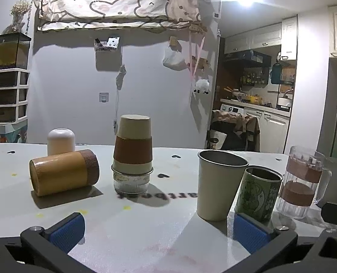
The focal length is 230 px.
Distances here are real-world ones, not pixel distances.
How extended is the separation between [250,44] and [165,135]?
221.6 centimetres

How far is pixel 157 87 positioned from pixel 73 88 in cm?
48.9

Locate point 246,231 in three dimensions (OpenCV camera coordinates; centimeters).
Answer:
(4.6, 5.5, 11.9)

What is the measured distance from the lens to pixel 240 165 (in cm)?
35.7

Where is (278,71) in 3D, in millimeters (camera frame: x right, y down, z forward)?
(1509, -934, 2768)

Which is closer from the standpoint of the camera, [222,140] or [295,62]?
[222,140]

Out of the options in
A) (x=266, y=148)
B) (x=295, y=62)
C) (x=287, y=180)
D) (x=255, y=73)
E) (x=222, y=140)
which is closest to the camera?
(x=287, y=180)

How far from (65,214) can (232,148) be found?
4.559 ft

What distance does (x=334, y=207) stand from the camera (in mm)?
151

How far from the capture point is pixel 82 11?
1.06m

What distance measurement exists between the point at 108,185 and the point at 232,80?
11.714ft

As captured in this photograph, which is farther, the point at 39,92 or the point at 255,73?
the point at 255,73

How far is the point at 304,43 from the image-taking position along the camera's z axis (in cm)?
176.1

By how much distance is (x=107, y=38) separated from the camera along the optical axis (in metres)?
1.17

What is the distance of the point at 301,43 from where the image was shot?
1797 millimetres

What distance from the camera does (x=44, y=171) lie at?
0.33 meters

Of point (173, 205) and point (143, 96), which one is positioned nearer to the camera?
point (173, 205)

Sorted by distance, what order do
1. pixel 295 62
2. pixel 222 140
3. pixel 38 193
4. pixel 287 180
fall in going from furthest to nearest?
1. pixel 295 62
2. pixel 222 140
3. pixel 287 180
4. pixel 38 193

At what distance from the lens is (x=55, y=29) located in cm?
105.2

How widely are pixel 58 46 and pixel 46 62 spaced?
0.11m

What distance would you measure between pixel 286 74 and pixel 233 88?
1.31 metres

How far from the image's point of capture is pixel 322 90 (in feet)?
5.24

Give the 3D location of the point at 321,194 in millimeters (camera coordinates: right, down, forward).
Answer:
(336, 116, 399)
